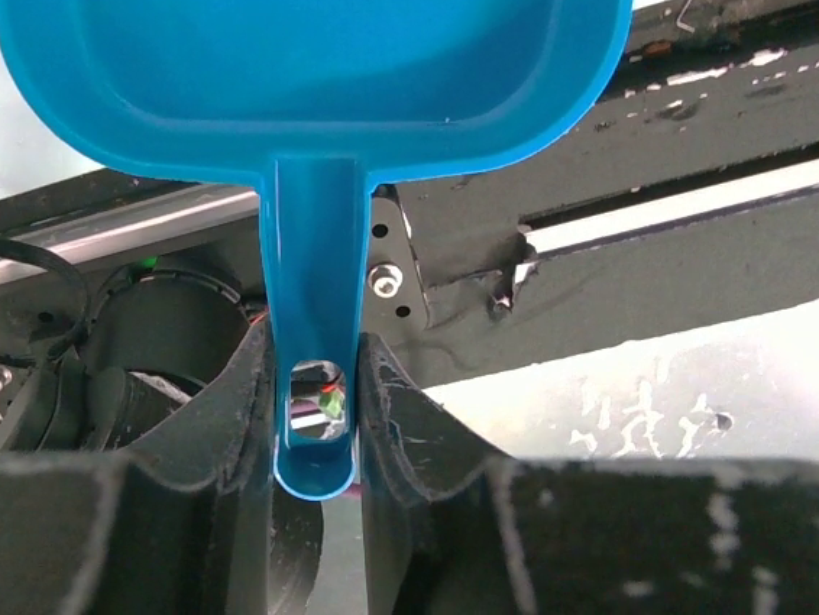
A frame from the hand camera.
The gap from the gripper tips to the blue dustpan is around 6.5 cm.
